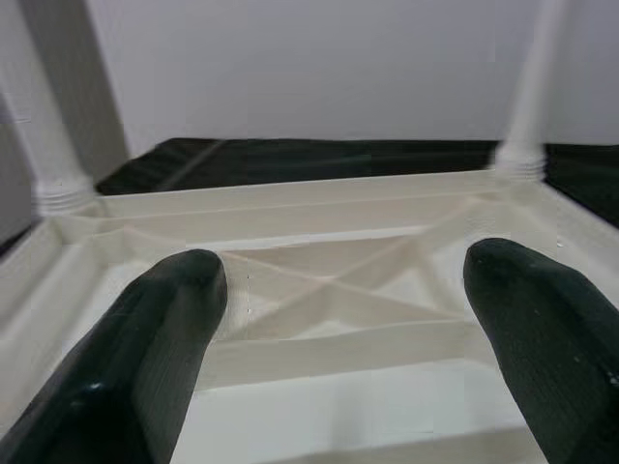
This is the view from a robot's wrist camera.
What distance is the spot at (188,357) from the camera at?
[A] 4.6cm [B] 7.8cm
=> [B]
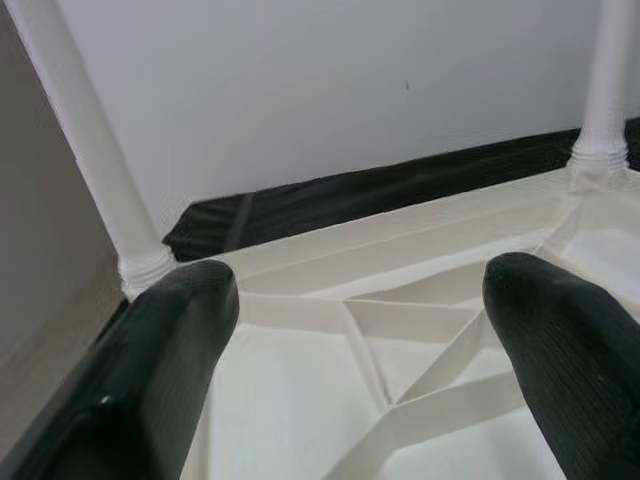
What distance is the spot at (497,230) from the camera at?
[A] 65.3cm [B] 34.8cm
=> [B]
